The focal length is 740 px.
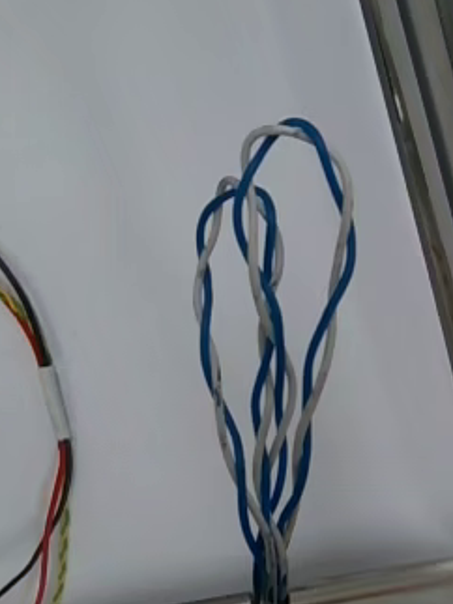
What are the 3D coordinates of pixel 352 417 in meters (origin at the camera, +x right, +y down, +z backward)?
(0.037, 0.034, -0.217)

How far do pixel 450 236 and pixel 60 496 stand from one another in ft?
0.47

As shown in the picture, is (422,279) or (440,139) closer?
(440,139)

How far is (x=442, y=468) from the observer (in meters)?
0.22

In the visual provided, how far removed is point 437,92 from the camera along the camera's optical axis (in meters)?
0.17

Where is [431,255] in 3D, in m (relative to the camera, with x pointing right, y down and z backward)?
(0.056, -0.013, -0.199)

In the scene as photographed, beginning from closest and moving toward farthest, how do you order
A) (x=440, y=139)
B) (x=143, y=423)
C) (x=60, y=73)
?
(x=440, y=139), (x=60, y=73), (x=143, y=423)

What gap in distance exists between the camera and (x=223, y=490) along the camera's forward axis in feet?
0.76

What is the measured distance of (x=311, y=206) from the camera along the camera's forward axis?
20.2 centimetres

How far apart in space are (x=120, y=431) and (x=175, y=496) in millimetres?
27

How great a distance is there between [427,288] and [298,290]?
3.6 centimetres

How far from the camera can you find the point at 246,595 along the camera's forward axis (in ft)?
0.78

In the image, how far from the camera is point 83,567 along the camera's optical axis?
24.6 centimetres

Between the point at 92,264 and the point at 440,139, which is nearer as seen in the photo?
the point at 440,139

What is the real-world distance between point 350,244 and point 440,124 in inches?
1.60

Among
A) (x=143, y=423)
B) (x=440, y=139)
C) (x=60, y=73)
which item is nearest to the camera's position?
(x=440, y=139)

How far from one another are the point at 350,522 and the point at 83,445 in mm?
87

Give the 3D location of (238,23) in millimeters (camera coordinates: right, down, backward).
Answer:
(3, -72, -191)

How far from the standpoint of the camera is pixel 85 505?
239 millimetres

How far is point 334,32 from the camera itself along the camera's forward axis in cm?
18.9

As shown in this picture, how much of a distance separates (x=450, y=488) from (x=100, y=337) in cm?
11.4

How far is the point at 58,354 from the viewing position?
225 millimetres

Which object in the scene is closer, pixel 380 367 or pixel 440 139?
pixel 440 139
